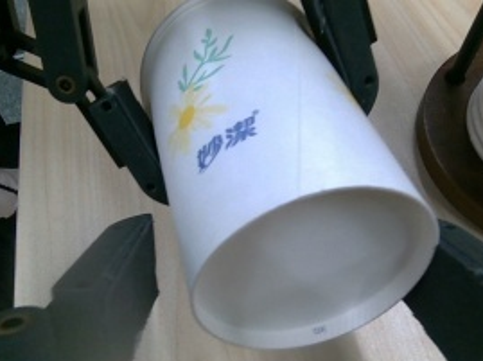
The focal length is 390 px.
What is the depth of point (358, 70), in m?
0.111
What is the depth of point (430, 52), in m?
0.191
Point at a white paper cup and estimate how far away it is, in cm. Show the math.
Pixel: (306, 223)
Edge pixels: (169, 191), (380, 142)
Size in the image = √((380 − 169)² + (191 − 142)²) = 217 px
Physical size ≈ 4.6 cm
Depth = focal length × physical size / size in the image = 390 × 4.6 / 217 = 8.3 cm
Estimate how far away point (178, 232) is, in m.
0.084
